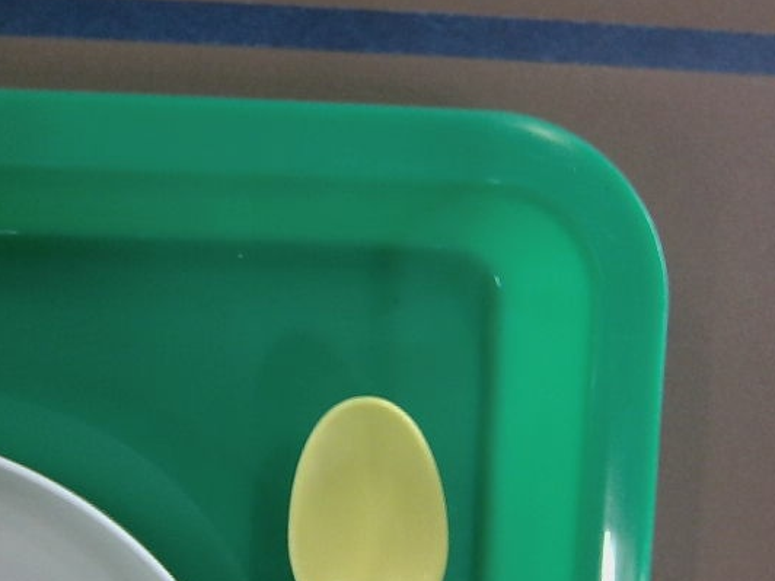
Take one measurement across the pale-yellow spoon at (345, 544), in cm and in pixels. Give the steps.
Physical size ≈ 3.5 cm
Endpoints: (289, 544), (446, 544)
Size in pixels = 446 − 289 = 157 px
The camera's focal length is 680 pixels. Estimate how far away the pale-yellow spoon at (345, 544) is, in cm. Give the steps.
Distance from the camera = focal length × physical size ÷ size in pixels = 680 × 3.5 ÷ 157 = 15.2 cm
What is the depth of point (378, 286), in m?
0.16
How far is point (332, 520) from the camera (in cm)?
15.1
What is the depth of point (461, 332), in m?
0.17
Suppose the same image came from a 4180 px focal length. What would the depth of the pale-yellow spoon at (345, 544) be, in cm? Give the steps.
Distance from the camera = focal length × physical size ÷ size in pixels = 4180 × 3.5 ÷ 157 = 93.2 cm
